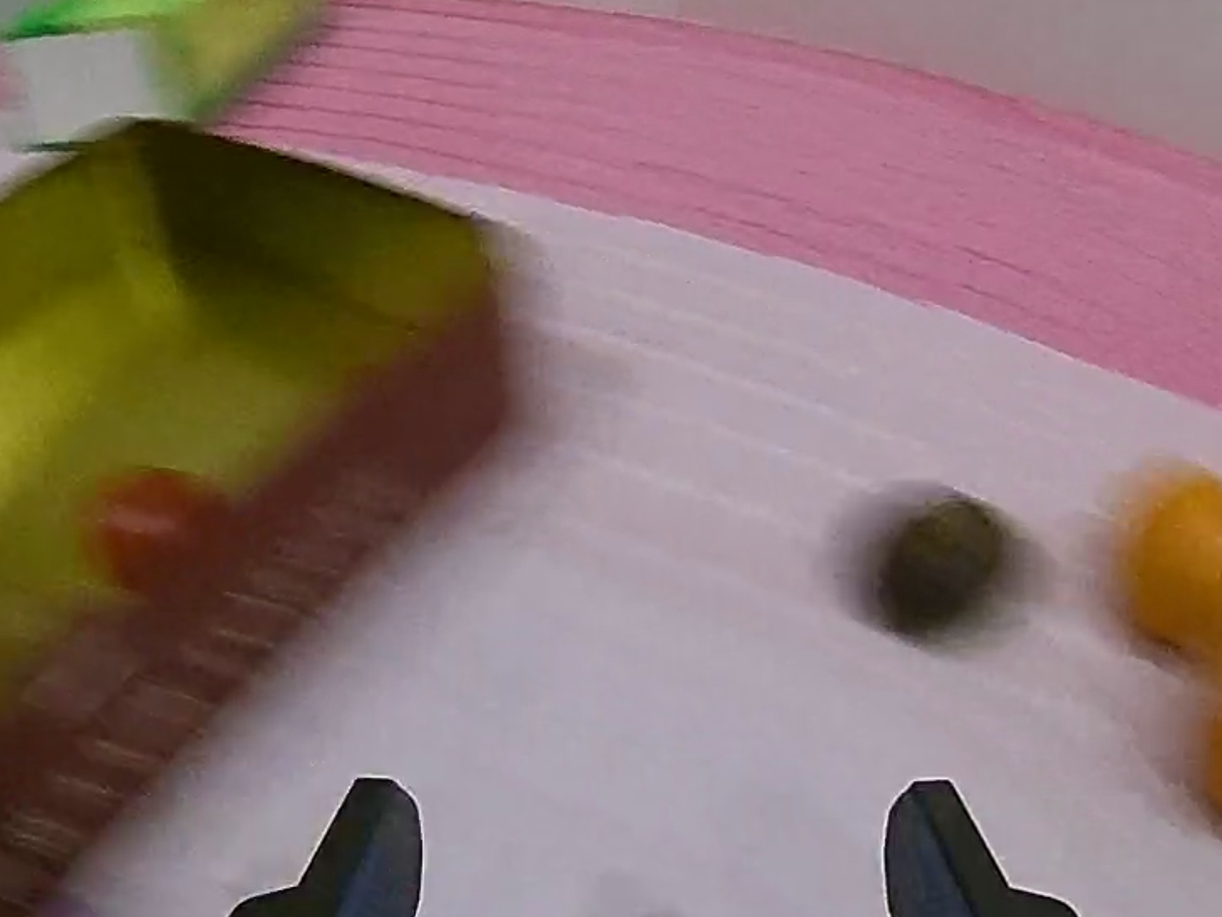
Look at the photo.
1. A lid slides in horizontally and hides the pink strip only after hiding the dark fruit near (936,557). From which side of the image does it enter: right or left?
left
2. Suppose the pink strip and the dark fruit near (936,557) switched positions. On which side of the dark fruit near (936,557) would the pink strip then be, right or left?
left
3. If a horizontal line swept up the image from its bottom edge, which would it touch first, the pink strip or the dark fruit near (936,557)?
the dark fruit
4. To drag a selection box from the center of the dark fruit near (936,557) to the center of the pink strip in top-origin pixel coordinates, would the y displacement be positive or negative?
negative
